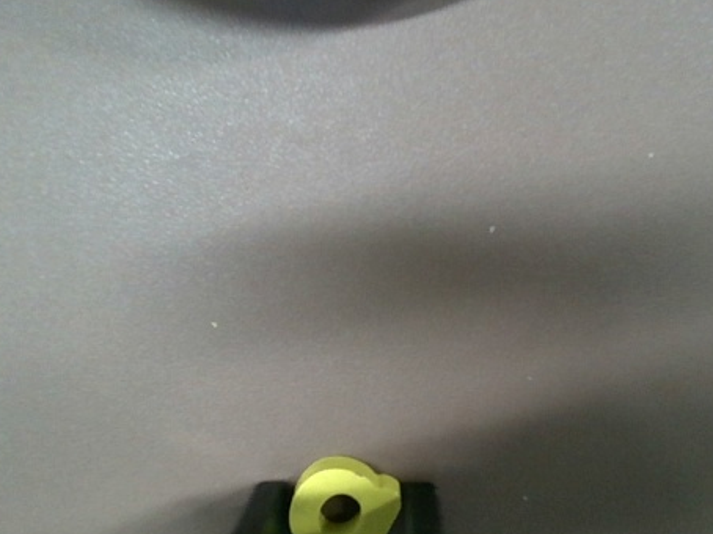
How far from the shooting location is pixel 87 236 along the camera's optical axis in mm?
149

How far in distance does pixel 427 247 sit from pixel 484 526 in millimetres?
74

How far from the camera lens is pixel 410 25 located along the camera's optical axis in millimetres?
141

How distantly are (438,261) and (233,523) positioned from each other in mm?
86

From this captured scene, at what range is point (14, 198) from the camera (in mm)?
149

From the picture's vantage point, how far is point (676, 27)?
0.139 metres

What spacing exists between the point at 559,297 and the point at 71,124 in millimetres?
124

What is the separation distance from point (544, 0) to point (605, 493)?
0.122 metres

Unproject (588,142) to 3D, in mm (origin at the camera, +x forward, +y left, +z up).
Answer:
(142, -55, 30)

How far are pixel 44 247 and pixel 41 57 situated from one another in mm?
44

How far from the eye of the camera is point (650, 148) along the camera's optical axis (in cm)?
14.2

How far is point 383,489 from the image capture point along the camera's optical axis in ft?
0.479

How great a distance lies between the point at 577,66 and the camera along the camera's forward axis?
141mm

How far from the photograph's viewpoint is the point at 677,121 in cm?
14.1

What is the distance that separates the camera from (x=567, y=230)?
0.475ft

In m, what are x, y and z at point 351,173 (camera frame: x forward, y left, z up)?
(0.145, 0.001, 0.022)

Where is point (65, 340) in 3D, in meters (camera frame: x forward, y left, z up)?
(0.152, 0.072, -0.018)
